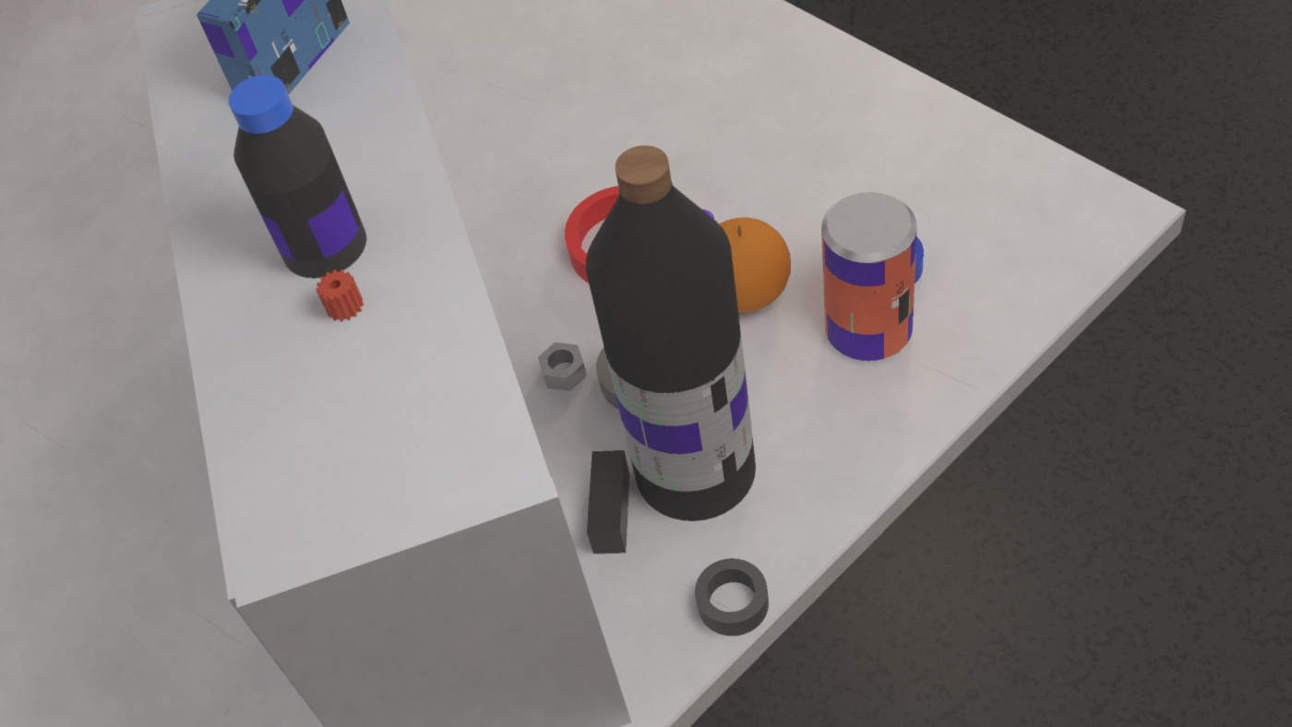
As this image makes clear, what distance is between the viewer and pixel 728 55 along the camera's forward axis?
51.32 inches

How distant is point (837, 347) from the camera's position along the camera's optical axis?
3.536 feet

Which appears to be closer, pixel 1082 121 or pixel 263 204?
pixel 263 204

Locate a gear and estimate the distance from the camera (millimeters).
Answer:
(340,295), 781 millimeters

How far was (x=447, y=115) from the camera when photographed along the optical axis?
4.271ft

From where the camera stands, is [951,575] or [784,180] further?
[951,575]

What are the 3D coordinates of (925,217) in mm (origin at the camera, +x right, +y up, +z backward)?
(226, 118, -1157)

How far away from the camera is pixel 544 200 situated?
1.222m

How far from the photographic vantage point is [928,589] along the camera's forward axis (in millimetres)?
1814

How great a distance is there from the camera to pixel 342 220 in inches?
31.42

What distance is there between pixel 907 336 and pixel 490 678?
1.401 feet

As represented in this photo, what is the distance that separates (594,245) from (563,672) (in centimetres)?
25.3

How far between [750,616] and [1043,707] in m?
0.896

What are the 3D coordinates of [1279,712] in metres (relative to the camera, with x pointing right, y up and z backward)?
(0.736, -0.406, -1.665)

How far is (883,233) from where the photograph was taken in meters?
0.991

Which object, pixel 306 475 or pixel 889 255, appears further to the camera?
pixel 889 255

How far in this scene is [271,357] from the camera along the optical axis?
78.6 centimetres

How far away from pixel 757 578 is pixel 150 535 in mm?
454
